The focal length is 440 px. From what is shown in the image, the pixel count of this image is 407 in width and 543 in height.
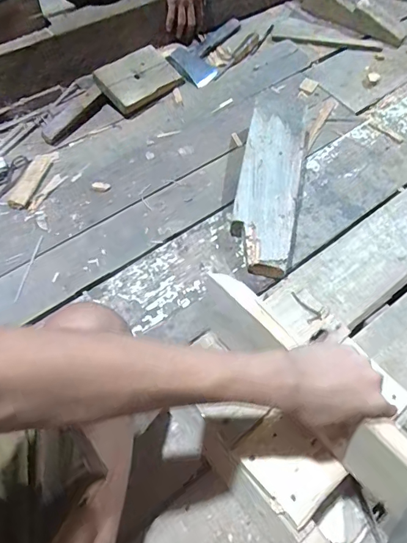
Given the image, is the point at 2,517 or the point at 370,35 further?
the point at 370,35

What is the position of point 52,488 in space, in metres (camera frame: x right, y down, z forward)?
(-0.139, 0.199, 0.400)

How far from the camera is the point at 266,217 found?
2.453 ft

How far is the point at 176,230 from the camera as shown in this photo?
78.7 cm

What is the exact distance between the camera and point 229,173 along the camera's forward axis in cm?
86.3

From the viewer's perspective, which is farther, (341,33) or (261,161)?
(341,33)

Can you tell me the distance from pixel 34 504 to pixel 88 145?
27.28 inches

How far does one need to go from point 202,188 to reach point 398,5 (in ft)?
2.952

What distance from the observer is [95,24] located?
0.912m

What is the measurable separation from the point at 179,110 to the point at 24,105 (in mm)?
323

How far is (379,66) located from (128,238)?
0.763m

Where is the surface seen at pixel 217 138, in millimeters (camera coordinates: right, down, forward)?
(29, -278, 909)

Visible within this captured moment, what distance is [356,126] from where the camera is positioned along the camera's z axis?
0.964 meters

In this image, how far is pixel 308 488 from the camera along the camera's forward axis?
46.5 centimetres

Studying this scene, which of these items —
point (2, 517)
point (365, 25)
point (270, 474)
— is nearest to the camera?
point (2, 517)

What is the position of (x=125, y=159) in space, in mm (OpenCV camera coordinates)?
(-156, -224, 868)

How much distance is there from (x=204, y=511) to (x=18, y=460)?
27.3cm

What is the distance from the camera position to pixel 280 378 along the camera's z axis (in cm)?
36.5

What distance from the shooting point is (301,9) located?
45.96 inches

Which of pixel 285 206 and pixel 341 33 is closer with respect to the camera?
pixel 285 206

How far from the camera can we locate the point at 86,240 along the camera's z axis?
763 mm

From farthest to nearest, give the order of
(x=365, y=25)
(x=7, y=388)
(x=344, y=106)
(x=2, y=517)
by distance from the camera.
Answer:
(x=365, y=25)
(x=344, y=106)
(x=2, y=517)
(x=7, y=388)

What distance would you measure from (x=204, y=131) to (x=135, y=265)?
0.356 meters
